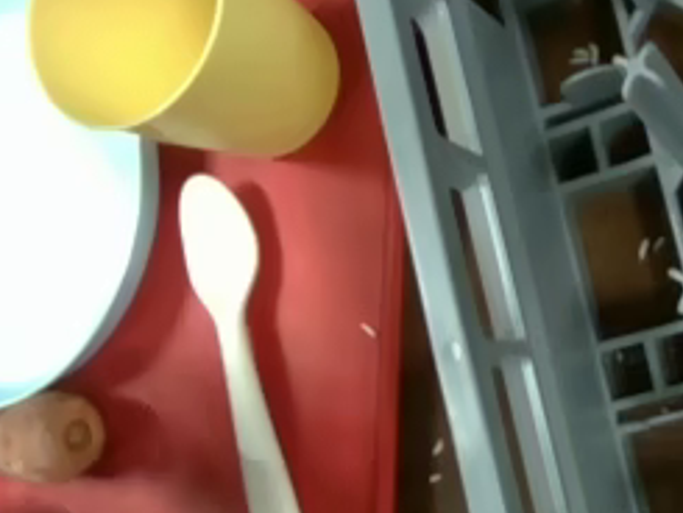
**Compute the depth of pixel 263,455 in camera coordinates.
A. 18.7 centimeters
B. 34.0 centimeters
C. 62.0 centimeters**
B

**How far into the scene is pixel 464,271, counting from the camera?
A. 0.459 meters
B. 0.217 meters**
B

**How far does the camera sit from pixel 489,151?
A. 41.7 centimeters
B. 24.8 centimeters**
B

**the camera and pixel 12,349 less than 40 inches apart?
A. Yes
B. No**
A

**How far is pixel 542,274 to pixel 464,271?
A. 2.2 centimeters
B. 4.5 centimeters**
B

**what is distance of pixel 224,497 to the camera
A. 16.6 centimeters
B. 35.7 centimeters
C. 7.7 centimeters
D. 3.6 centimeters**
B

